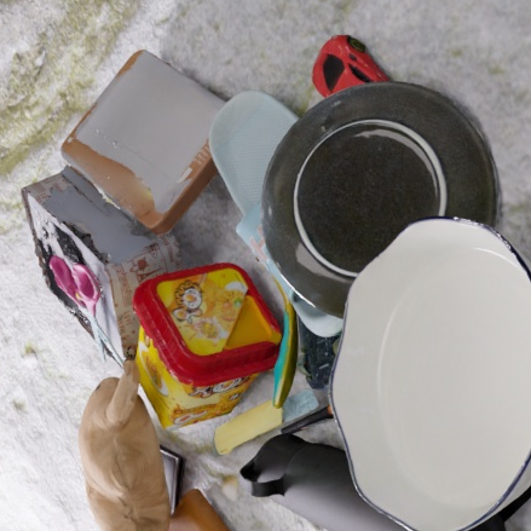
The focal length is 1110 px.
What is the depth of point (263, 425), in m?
0.97
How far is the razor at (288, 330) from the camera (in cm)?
93.2
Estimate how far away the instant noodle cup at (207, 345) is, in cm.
99.2
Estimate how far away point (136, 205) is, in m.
0.97
